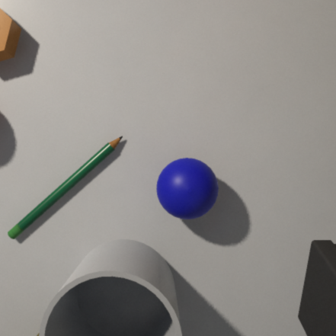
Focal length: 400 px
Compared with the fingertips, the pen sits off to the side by 4.8cm left.
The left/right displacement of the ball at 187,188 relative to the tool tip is 3.9cm right.
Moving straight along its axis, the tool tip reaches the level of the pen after 17.9cm.
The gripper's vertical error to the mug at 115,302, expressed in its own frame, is 14.0cm down.
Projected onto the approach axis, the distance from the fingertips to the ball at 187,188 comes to 14.5cm.
